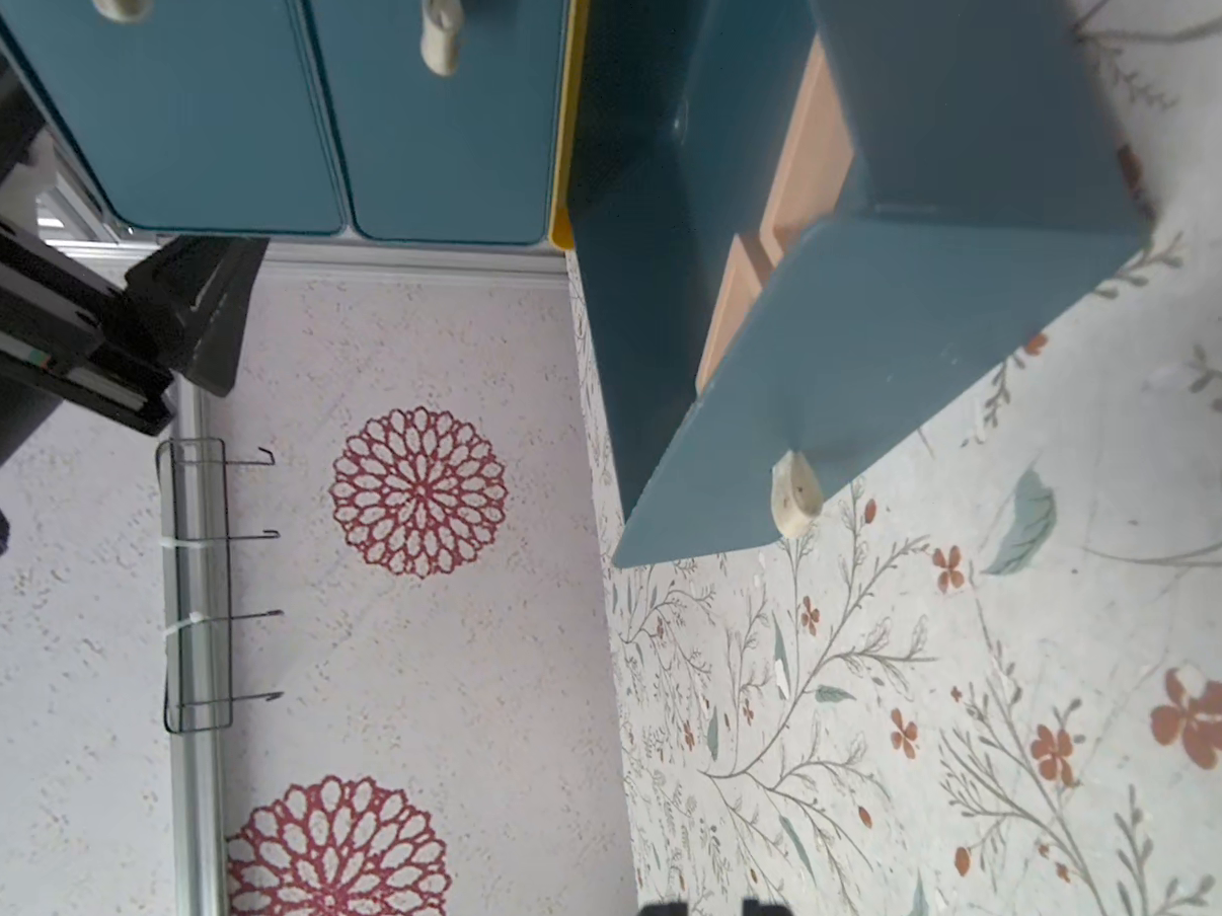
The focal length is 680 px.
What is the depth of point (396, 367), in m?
0.731
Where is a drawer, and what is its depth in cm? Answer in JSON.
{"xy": [446, 143], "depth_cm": 23.7}
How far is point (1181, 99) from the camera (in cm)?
11.7
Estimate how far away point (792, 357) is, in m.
0.136
